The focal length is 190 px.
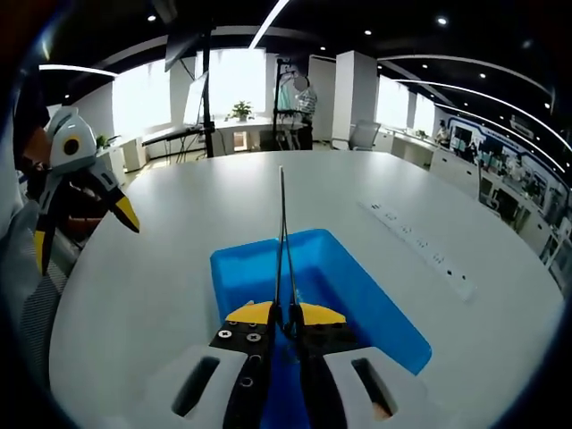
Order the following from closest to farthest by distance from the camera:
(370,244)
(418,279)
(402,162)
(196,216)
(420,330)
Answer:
(420,330)
(418,279)
(370,244)
(196,216)
(402,162)

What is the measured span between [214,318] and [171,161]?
4.144 metres

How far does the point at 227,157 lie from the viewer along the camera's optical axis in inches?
24.99

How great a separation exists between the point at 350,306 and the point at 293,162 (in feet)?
1.664

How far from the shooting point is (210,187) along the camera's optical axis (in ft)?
1.342

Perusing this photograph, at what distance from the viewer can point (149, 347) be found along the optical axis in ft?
0.365

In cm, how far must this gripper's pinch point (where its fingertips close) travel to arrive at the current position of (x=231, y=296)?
8.3

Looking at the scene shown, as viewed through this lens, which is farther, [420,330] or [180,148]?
[180,148]

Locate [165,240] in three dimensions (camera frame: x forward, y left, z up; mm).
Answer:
(245, 186, -34)

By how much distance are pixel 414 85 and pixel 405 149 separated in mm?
3618

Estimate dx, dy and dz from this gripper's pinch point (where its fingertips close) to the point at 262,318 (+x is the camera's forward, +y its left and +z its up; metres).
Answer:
(-0.041, 0.017, 0.012)

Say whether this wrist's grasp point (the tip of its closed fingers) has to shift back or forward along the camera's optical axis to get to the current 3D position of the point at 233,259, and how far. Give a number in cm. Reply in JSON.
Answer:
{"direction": "forward", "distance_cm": 4.2}

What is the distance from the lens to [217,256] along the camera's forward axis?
158mm

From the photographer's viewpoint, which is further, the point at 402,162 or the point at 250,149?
the point at 250,149

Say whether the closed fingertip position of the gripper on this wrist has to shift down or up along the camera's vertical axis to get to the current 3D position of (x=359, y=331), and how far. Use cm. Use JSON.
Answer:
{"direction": "down", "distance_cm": 4.5}

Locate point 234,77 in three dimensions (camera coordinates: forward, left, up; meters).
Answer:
(3.071, 1.115, 3.000)

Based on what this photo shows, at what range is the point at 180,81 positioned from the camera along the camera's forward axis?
2817 mm

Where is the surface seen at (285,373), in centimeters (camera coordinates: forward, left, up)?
(11.4, 0.1, -12.4)

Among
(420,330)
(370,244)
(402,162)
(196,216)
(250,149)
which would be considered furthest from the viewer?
(250,149)

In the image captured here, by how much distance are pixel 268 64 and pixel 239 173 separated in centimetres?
420.9

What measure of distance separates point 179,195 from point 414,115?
631.1 cm

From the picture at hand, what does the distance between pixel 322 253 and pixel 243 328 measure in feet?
0.459

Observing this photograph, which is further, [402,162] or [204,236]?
[402,162]

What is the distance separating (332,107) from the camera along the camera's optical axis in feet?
12.887

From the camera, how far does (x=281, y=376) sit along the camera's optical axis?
0.365ft

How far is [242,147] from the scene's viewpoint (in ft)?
11.863

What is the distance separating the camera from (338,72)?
3.209 metres
